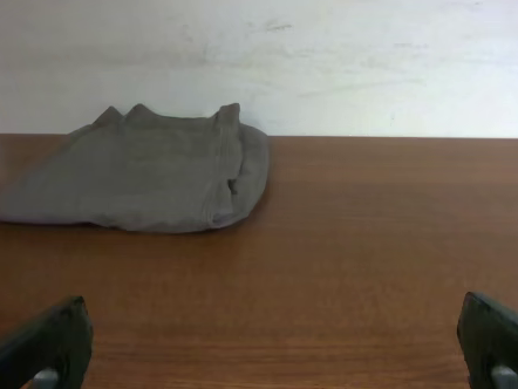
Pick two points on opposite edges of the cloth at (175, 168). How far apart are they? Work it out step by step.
Physical size ≈ 30.6 cm
Edges: (27, 172), (267, 166)
Apparent size = √((267 − 27)² + (172 − 166)²) = 240 px
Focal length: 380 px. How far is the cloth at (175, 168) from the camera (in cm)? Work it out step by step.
Depth = focal length × physical size / apparent size = 380 × 30.6 / 240 = 48.5 cm
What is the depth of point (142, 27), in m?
0.558
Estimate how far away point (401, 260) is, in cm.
36.6
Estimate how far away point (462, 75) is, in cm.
57.4
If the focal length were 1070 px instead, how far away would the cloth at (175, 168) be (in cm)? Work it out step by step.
Depth = focal length × physical size / apparent size = 1070 × 30.6 / 240 = 136.4 cm
